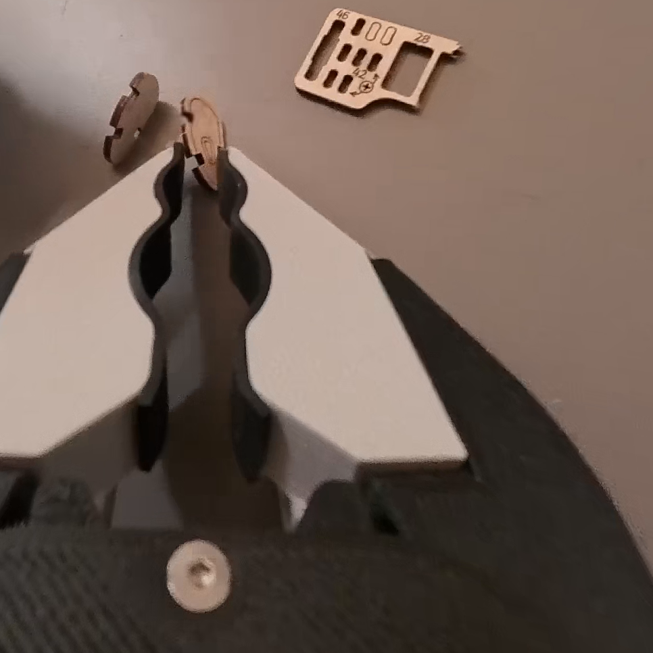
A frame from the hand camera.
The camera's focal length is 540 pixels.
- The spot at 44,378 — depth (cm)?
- Roughly 7 centimeters
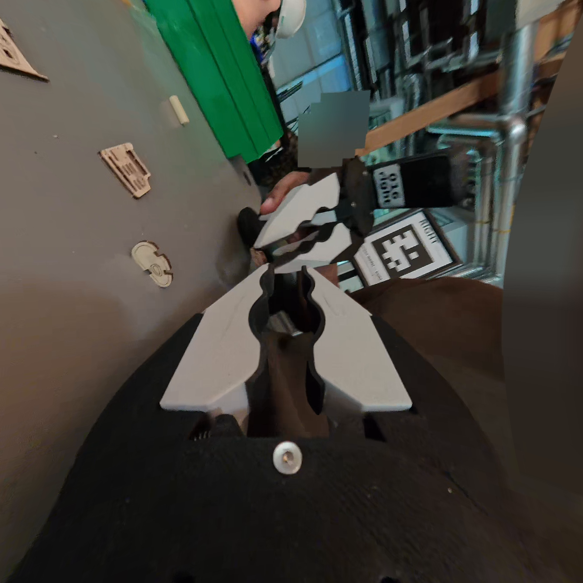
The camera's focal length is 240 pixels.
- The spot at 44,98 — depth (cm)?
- Roughly 12 centimeters
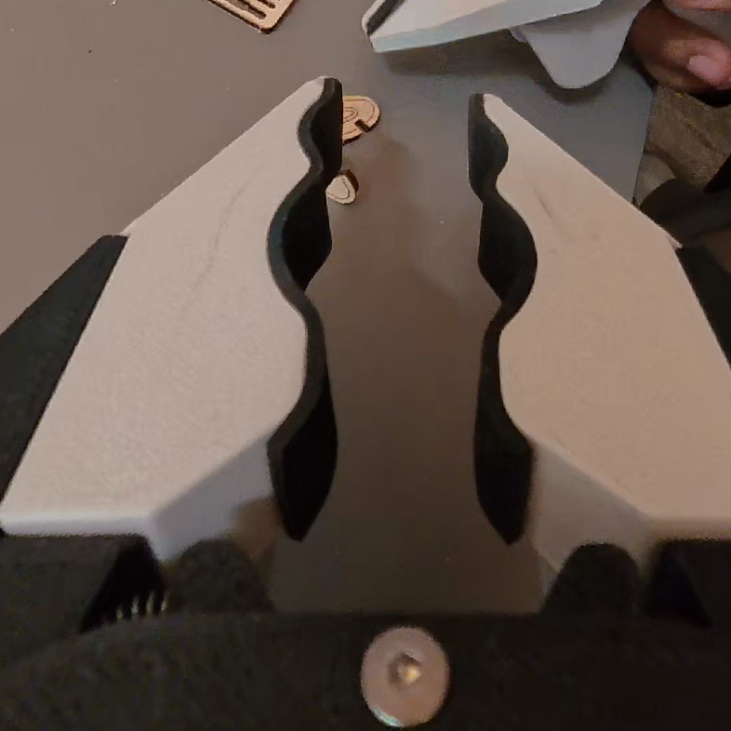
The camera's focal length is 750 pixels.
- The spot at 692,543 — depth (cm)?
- Roughly 7 centimeters
